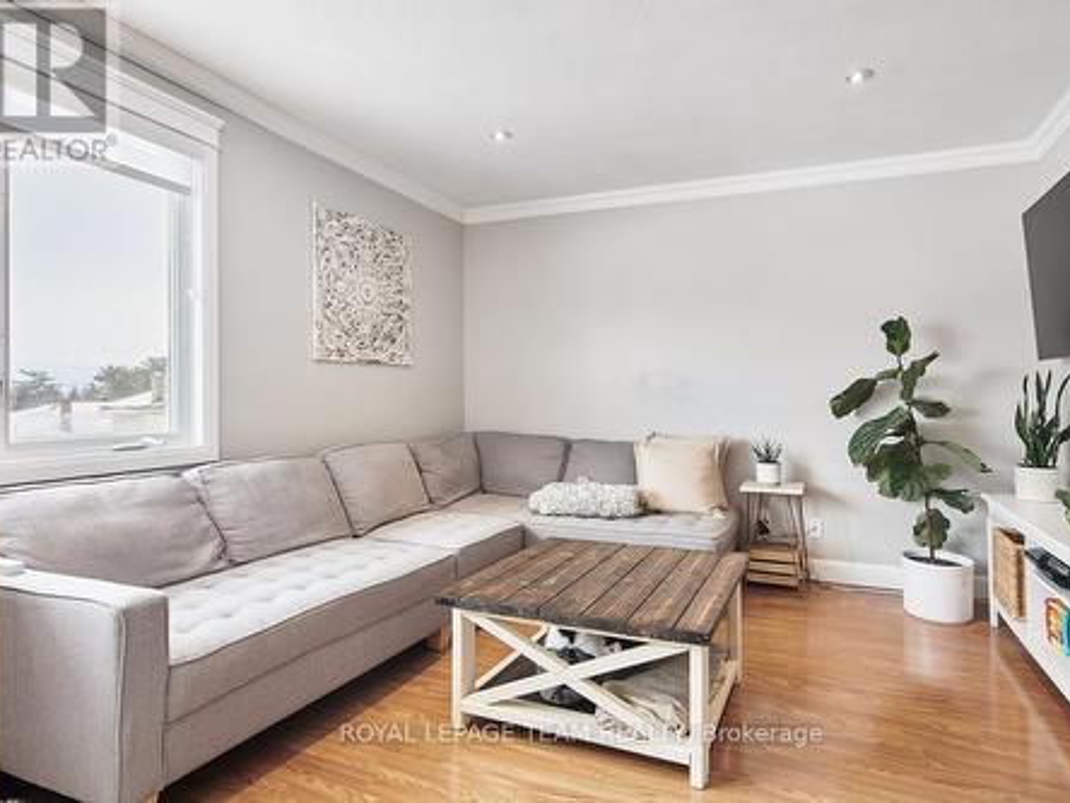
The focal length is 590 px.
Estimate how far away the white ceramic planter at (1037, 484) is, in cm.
261.5
